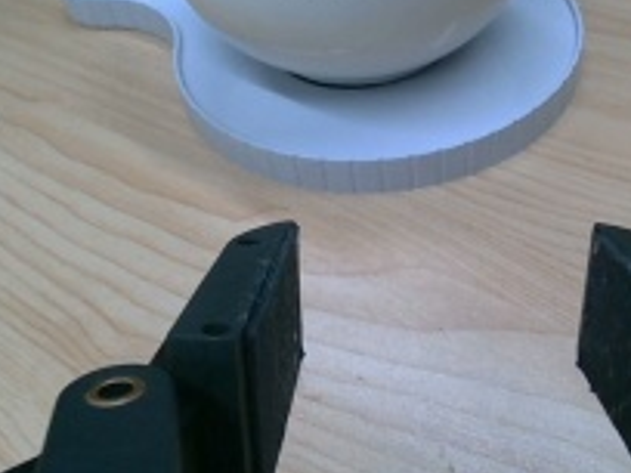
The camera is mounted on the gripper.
Input: Estimate depth: the surface at 20,66.
Output: approximately 0.325 meters
Input: How far does the camera sit from the surface at 57,313?
Output: approximately 0.223 meters
Input: Estimate the real-world distance between the surface at 450,205 and the surface at 579,214.
Output: approximately 0.043 meters
